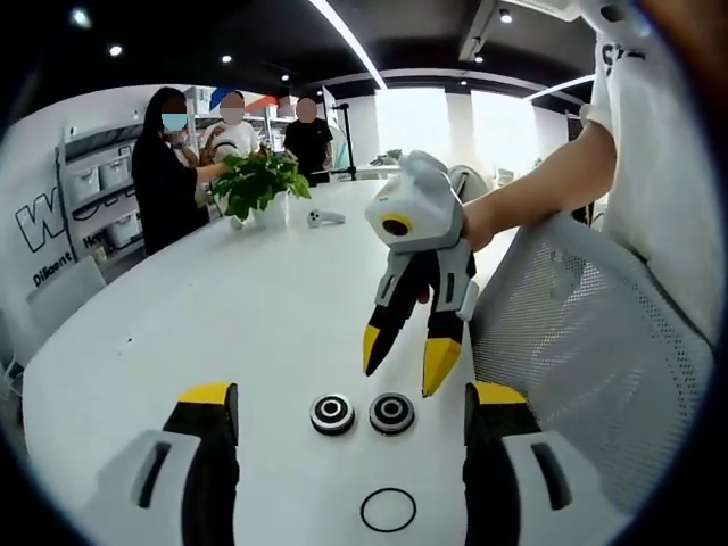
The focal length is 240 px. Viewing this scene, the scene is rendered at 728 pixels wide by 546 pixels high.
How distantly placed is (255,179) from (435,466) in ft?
2.755

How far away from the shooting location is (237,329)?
1.115ft

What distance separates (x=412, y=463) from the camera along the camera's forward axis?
15.9 centimetres

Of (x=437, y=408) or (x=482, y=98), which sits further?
(x=482, y=98)

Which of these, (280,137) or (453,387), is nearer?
(453,387)

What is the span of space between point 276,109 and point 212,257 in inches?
150.41

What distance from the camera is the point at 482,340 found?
0.296 meters

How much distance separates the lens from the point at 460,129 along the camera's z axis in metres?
4.347

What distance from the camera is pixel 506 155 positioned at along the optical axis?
4.241m

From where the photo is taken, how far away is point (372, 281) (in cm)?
44.1

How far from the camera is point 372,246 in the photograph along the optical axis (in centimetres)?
59.4

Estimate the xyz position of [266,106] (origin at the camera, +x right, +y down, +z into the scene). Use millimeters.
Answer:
(-1396, -2597, 2755)

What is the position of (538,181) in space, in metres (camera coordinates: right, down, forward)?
(0.212, -0.114, 0.208)

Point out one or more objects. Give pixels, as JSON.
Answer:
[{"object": "mesh chair", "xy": [569, 342]}, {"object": "loose black rubber ring", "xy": [387, 510]}]

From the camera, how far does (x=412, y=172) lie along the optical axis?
17.8cm

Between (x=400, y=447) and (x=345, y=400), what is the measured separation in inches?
2.78

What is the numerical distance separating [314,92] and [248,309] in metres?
5.591

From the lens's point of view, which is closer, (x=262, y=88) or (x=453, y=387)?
(x=453, y=387)
